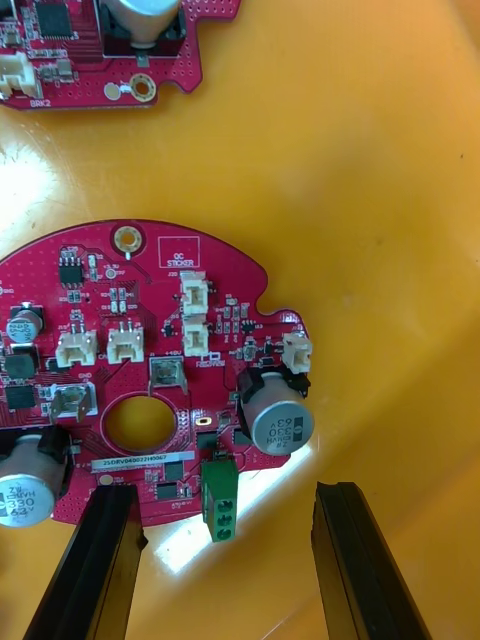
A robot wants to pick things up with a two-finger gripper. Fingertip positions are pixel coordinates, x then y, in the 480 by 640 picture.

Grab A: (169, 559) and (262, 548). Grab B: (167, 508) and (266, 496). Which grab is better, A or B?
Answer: B

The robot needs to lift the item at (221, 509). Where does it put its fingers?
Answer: [[163, 492], [271, 482]]

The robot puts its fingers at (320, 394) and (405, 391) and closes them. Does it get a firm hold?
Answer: No

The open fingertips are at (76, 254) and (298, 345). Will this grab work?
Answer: No

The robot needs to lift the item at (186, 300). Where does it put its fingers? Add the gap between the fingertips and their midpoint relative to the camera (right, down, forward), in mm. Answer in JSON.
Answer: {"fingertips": [[134, 313], [251, 312]], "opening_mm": 28, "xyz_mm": [-9, 1, 94]}

